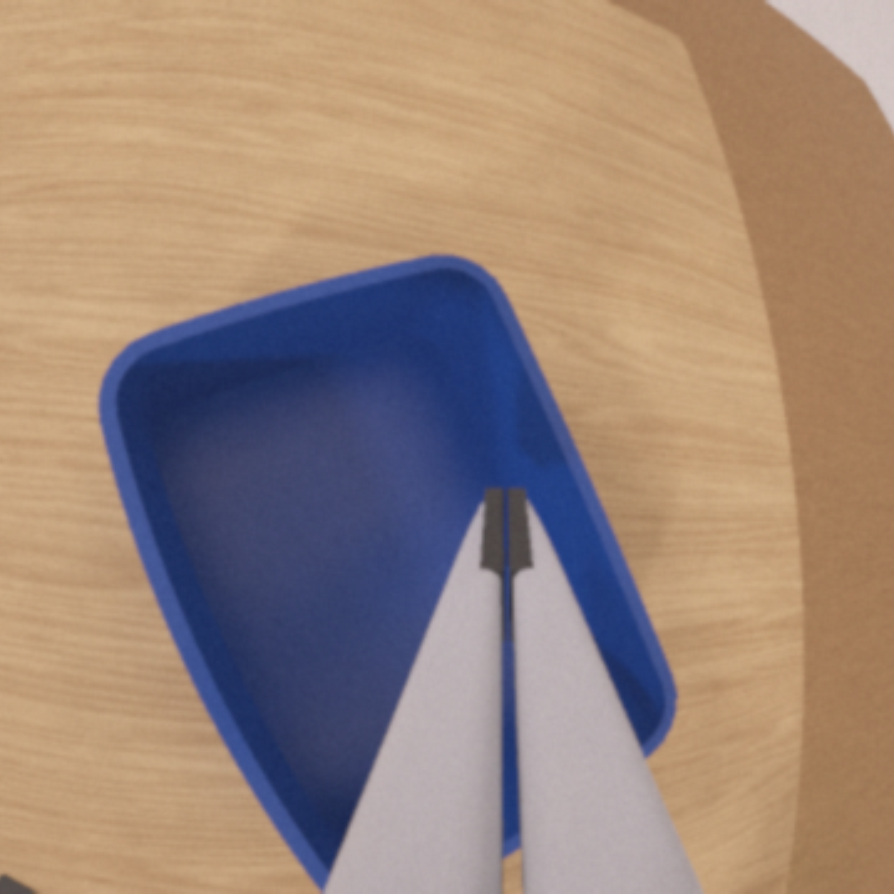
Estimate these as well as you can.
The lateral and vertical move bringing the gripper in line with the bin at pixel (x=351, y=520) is 53 mm left and 16 mm down.
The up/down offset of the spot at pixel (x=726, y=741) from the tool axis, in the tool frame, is 145 mm down.
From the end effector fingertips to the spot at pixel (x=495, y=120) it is 227 mm.
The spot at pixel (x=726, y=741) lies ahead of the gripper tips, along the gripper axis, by 37 mm.
